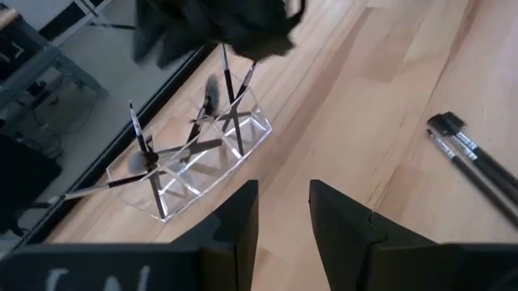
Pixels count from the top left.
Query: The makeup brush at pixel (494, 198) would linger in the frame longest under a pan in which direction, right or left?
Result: Right.
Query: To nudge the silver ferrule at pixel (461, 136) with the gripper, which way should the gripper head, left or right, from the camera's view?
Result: Right.
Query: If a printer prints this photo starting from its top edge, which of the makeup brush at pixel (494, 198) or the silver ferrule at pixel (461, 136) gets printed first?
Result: The silver ferrule.
